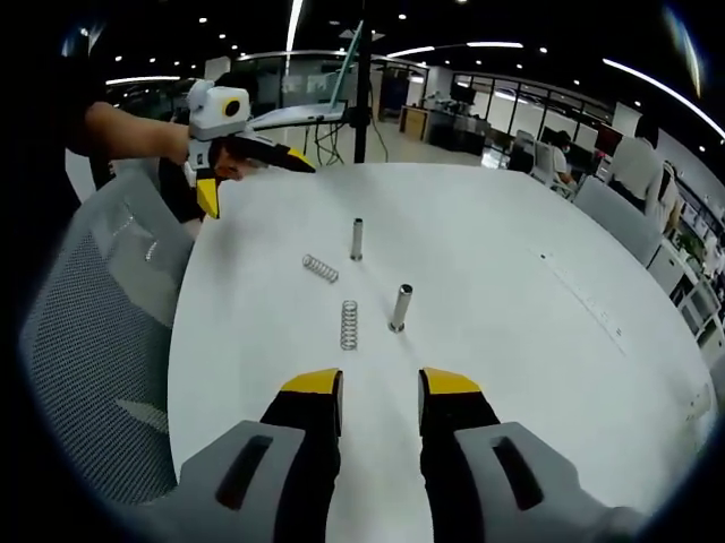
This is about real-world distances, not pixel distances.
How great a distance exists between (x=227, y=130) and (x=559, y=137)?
4.870 metres

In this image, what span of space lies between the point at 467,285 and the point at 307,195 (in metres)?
0.348

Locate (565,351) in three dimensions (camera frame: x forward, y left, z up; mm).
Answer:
(218, -247, -105)

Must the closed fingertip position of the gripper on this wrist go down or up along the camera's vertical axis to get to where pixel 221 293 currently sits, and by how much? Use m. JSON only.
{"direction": "up", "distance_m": 0.032}

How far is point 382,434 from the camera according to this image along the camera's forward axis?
0.157m

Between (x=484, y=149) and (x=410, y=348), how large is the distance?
18.932 feet

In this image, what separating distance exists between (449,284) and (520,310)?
106mm

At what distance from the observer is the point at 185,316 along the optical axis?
0.706 ft

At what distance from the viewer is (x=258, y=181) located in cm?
51.5

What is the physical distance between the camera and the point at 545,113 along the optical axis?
353.1 cm

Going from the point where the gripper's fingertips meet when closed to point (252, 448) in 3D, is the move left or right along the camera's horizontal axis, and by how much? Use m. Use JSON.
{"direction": "left", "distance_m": 0.039}

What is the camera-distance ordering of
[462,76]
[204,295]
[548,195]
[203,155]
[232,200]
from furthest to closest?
1. [462,76]
2. [548,195]
3. [232,200]
4. [204,295]
5. [203,155]

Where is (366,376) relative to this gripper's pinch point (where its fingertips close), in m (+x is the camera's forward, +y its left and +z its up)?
(0.072, 0.008, -0.033)

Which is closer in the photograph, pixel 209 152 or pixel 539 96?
pixel 209 152

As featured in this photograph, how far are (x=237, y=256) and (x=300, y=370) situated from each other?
0.199 meters

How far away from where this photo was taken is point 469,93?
3730 millimetres

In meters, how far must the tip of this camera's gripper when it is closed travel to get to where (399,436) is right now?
0.080

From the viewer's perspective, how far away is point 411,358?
0.215 meters

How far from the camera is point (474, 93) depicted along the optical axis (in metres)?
3.717

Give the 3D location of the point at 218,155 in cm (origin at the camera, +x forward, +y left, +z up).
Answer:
(24.8, 20.5, 15.1)

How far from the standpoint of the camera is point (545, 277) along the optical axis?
1.074ft

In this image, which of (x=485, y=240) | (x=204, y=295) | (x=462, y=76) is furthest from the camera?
(x=462, y=76)

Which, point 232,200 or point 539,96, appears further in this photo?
point 539,96

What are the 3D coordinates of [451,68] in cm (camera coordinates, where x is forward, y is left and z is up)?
(456.2, -216.7, 542.9)

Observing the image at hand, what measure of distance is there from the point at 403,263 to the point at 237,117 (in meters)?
0.293

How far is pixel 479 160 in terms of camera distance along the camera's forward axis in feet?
13.830

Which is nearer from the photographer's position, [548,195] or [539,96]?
[548,195]
